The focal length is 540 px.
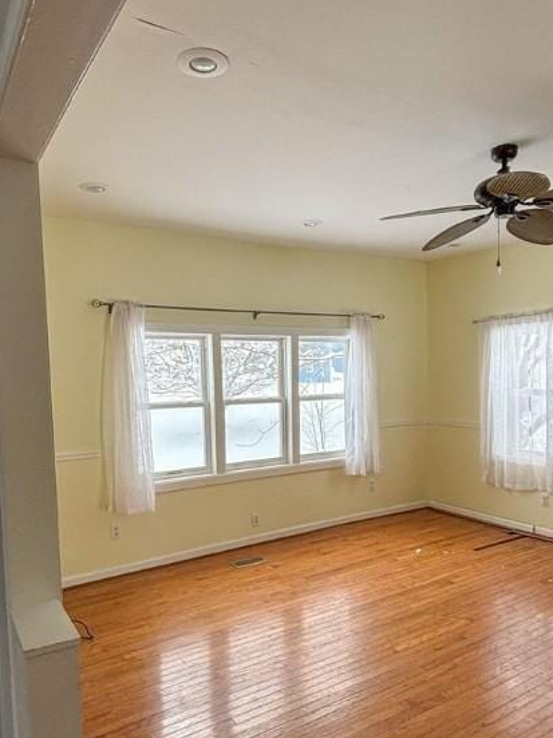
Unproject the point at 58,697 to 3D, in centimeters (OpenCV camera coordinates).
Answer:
(-54, 81, 127)

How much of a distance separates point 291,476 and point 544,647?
2556 millimetres

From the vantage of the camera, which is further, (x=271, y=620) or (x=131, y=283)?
(x=131, y=283)

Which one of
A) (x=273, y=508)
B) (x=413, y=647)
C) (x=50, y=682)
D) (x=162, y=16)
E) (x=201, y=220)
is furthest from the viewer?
(x=273, y=508)

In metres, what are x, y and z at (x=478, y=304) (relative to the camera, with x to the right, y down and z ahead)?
(1.97, -0.61, 5.29)

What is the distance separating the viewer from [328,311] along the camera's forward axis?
204 inches

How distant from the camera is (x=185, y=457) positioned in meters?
4.43

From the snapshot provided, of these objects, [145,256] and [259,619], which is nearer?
[259,619]

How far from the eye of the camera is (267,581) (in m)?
3.83

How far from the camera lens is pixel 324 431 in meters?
5.21

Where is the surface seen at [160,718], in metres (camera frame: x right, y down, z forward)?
(-0.52, 1.55, 2.27)

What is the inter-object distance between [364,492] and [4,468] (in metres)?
4.34

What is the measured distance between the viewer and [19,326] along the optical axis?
1.54m

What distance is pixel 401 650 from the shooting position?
2.80m

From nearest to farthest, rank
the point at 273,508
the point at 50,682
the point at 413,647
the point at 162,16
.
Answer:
1. the point at 50,682
2. the point at 162,16
3. the point at 413,647
4. the point at 273,508

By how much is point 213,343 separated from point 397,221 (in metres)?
1.73

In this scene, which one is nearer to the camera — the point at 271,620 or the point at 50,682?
the point at 50,682

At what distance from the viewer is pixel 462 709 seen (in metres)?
2.28

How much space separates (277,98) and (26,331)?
1.44 m

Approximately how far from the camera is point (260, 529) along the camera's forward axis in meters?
4.72

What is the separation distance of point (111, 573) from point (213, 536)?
884 mm

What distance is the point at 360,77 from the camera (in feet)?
7.04

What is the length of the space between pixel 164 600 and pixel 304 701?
1.46 m
